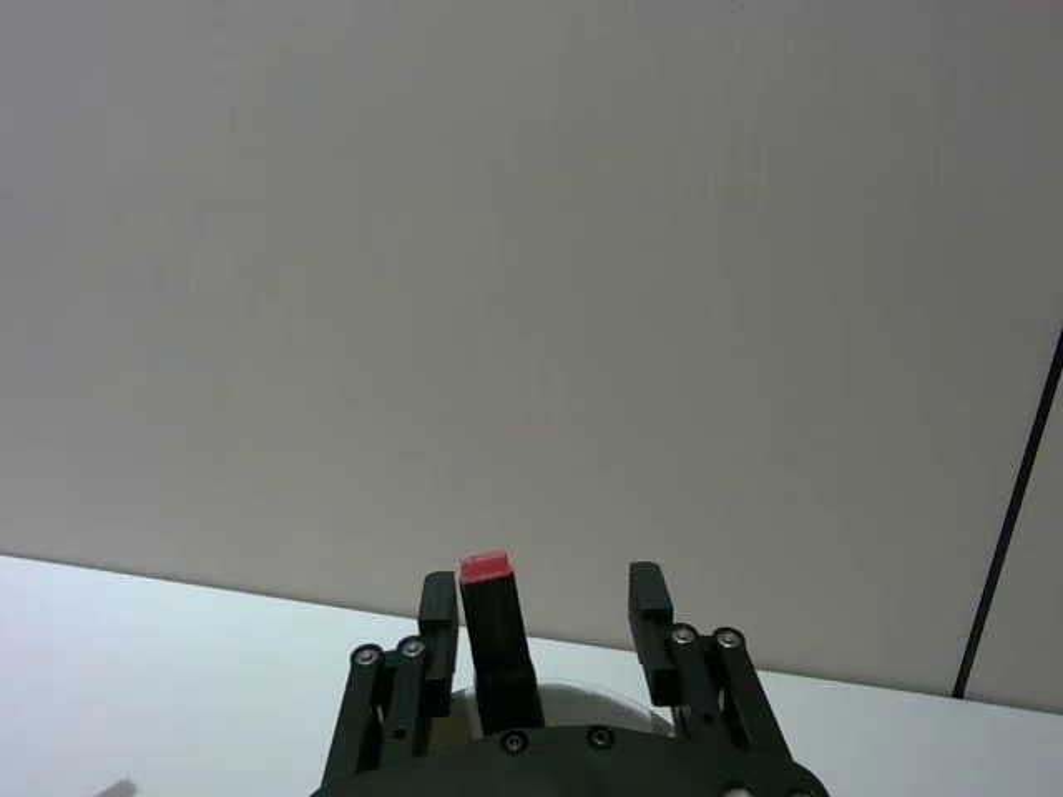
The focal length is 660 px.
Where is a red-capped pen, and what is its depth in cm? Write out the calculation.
Position in the image: (489, 625)
Edge pixels: (470, 646), (524, 638)
Apparent span = √((524 − 470)² + (646 − 638)²) = 55 px
True span ≈ 1.3 cm
Distance = focal length × true span ÷ apparent span = 660 × 1.3 ÷ 55 = 15.6 cm
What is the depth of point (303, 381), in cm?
32.5
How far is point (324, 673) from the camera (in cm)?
33.4
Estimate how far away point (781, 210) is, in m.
0.249
